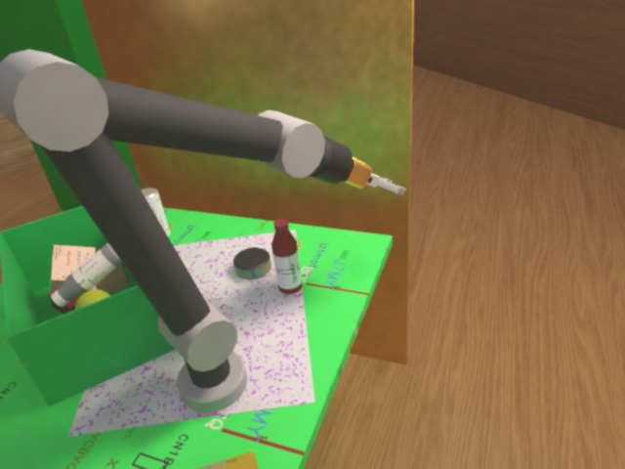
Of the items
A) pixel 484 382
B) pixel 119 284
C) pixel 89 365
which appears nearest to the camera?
pixel 89 365

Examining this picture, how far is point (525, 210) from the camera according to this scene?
2391 mm

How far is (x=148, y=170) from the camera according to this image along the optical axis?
1595 mm

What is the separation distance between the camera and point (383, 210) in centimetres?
136.7

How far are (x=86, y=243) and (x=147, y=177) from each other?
494mm

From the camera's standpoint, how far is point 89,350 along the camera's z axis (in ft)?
2.833

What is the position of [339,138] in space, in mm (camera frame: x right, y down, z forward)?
(70, -251, 1291)

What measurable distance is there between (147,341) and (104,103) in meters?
0.524

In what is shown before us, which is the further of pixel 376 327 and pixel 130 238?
pixel 376 327

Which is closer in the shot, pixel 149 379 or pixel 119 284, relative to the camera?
pixel 149 379

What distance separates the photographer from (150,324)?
0.905 meters

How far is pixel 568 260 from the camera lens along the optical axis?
205.4 cm

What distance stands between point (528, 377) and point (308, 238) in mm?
909

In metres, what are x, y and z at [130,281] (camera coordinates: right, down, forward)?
(-0.423, 0.110, 1.149)

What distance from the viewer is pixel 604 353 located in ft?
5.391

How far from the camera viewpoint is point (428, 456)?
1.401 m

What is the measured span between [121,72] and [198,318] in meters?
0.967

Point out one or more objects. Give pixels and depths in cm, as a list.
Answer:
- bottle (286, 258): 101.0 cm
- can (252, 263): 111.1 cm
